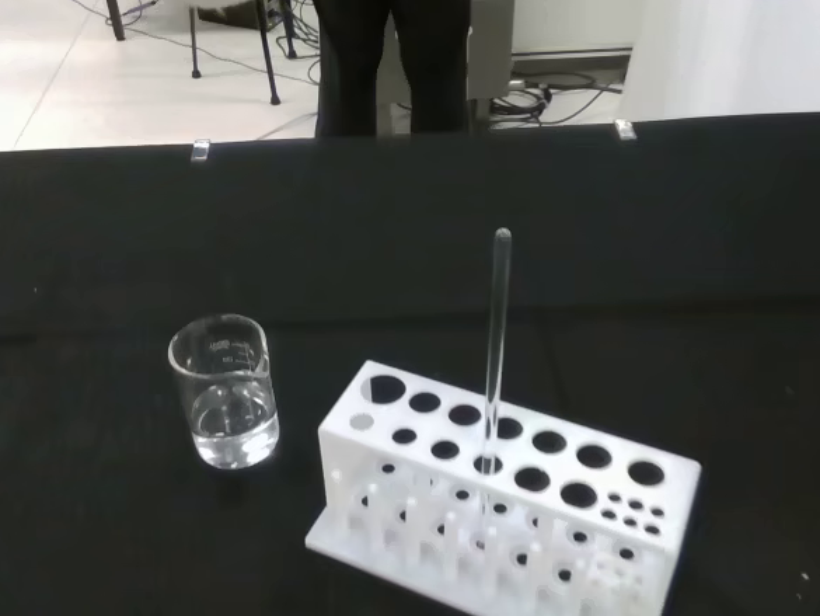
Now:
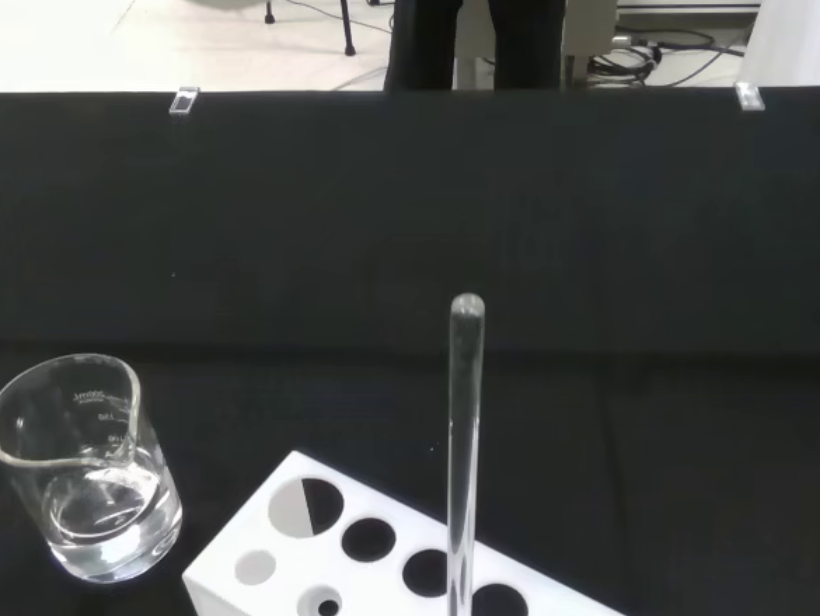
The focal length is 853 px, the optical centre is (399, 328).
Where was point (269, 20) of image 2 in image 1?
[196, 75]
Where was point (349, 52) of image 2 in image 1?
[274, 102]
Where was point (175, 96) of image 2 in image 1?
[193, 147]
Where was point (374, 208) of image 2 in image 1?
[366, 222]
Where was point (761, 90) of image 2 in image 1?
[634, 124]
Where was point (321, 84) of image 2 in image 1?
[253, 132]
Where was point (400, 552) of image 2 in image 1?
[445, 407]
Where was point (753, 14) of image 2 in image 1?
[626, 57]
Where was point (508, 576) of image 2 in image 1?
[510, 413]
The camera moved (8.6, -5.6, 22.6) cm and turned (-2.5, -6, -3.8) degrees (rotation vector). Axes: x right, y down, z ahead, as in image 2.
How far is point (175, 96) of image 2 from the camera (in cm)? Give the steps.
Same point in image 1: (193, 147)
Lens distortion: small
Corrected for the turn = (193, 147) rotated by (2.5, 6, 3.8) degrees = (297, 101)
Shift in x = 297 - 175 = 122 px
Pixels from centre = 297 - 399 = -102 px
Depth = (focal length * move right - pixels from centre * move ahead) / shift = (853 * 8.6 - (-102) * 22.6) / 122 = (7335.8 - (-2305.2)) / 122 = 9641 / 122 = 79.0 cm
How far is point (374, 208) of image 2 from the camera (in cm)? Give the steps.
Same point in image 1: (366, 222)
Lens distortion: small
Corrected for the turn = (366, 222) rotated by (2.5, 6, 3.8) degrees = (464, 185)
Shift in x = 464 - 374 = 90 px
Pixels from centre = 464 - 399 = 65 px
Depth = (focal length * move right - pixels from centre * move ahead) / shift = (853 * 8.6 - 65 * 22.6) / 90 = (7335.8 - 1469) / 90 = 5866.8 / 90 = 65.2 cm
